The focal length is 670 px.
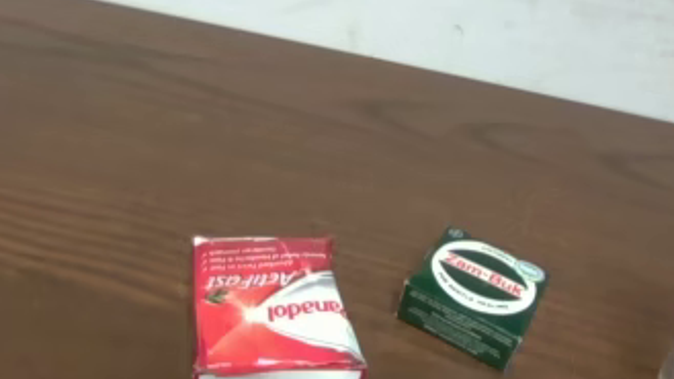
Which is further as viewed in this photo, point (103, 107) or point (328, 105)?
point (328, 105)

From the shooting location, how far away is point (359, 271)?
36.7cm

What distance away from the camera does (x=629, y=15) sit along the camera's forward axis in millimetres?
551

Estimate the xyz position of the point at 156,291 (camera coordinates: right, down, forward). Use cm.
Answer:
(-8.9, 5.1, 33.4)

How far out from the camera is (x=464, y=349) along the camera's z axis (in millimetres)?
325

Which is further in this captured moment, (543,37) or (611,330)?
(543,37)

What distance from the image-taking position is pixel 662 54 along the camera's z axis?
564 millimetres

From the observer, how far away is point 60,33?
553mm

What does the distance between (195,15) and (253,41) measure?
62 mm

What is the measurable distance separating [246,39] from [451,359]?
0.374m

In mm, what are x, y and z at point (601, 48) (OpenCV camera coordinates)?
(229, -122, 569)

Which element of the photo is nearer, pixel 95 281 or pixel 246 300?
pixel 246 300

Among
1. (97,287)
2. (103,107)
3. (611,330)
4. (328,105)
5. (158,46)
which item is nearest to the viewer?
(97,287)

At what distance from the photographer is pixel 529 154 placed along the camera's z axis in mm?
507

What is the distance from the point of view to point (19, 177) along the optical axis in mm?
393

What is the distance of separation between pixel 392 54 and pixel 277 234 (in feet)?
0.907

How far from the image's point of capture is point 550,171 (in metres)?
0.491

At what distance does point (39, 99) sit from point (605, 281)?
15.30 inches

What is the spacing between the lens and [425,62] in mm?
603

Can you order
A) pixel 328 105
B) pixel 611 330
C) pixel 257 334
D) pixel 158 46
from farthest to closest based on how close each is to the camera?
pixel 158 46
pixel 328 105
pixel 611 330
pixel 257 334

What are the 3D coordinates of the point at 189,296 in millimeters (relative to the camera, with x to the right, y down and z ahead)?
(-73, 53, 334)

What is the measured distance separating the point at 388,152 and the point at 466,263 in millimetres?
156

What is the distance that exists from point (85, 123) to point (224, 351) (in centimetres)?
24.6
